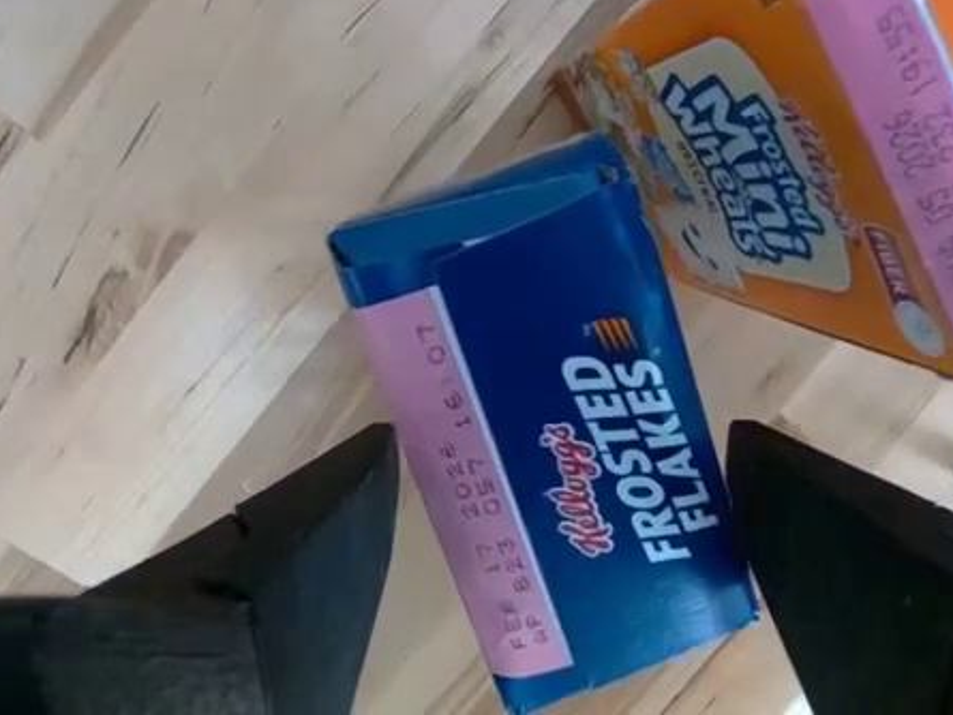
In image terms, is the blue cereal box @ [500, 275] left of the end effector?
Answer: Yes
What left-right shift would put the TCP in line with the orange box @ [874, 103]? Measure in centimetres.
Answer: Right by 3.7 centimetres
